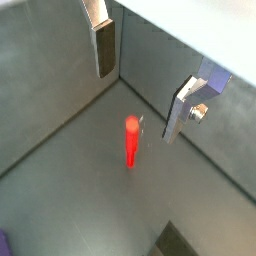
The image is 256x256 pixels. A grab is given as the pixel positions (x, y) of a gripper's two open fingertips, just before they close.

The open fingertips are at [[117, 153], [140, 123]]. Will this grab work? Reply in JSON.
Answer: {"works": true}

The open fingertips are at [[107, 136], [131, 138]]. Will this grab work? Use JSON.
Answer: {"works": false, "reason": "finger_hits_object"}

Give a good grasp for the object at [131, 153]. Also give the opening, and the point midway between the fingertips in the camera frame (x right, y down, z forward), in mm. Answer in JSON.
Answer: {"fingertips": [[119, 138], [144, 140]], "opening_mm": 43, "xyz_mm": [12, 14, 271]}

